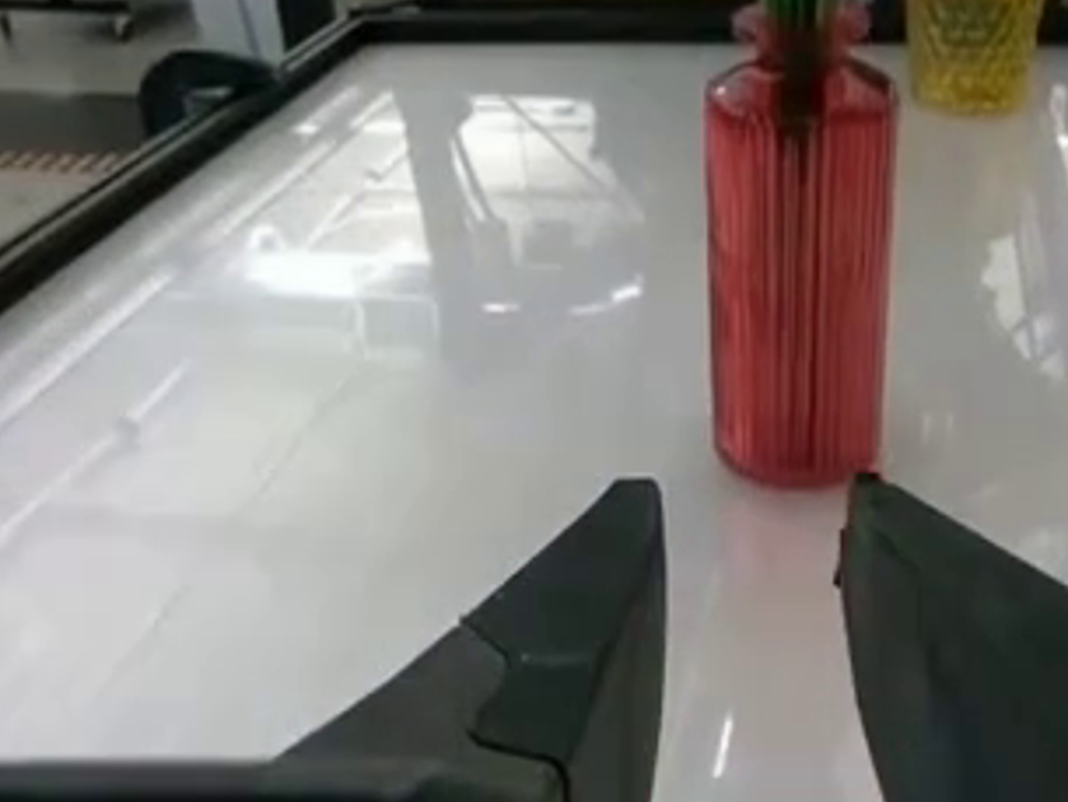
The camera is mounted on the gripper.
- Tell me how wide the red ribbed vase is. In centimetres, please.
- 4.8 centimeters
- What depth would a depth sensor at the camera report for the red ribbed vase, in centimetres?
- 29.0 centimeters
